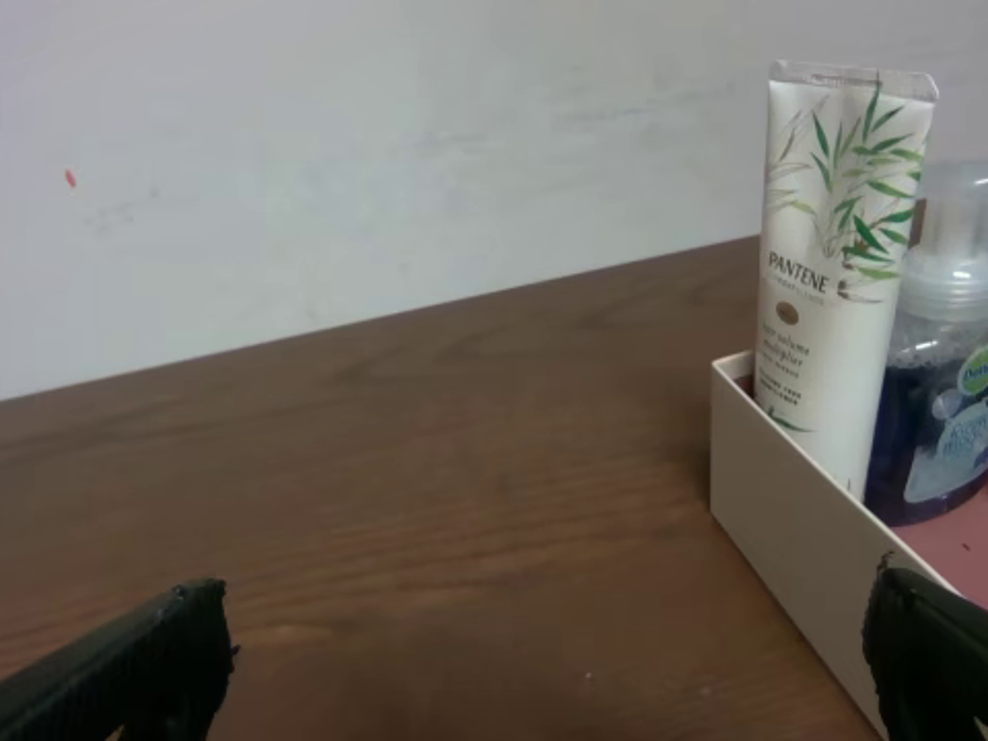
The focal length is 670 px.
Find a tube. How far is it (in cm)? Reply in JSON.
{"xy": [847, 112], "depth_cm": 21.7}
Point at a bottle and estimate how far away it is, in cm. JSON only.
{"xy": [962, 322], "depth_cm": 27.2}
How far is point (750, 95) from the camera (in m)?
0.596
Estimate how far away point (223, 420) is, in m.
0.496
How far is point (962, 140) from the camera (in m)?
0.667
